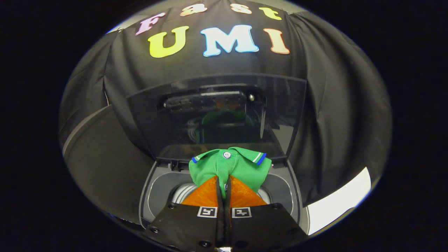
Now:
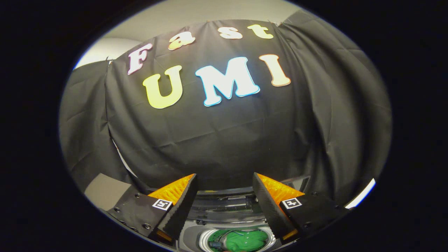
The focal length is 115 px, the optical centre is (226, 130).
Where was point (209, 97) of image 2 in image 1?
[209, 49]
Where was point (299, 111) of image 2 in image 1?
[292, 78]
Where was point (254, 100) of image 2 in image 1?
[251, 57]
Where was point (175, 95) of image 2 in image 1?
[177, 46]
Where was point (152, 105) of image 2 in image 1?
[152, 55]
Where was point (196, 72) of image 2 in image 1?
[202, 31]
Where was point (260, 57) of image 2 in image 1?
[264, 29]
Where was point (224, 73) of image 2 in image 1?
[227, 34]
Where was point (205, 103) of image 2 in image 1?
[205, 54]
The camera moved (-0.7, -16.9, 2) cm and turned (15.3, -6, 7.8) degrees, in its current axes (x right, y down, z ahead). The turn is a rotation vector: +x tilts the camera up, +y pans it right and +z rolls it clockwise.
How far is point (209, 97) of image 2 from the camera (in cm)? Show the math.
In image 1: (209, 49)
Lens distortion: too large to triangulate
Depth by eye ~ 64.9 cm
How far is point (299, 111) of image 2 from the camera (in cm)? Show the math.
In image 1: (292, 78)
Lens distortion: too large to triangulate
Depth by eye ~ 70.2 cm
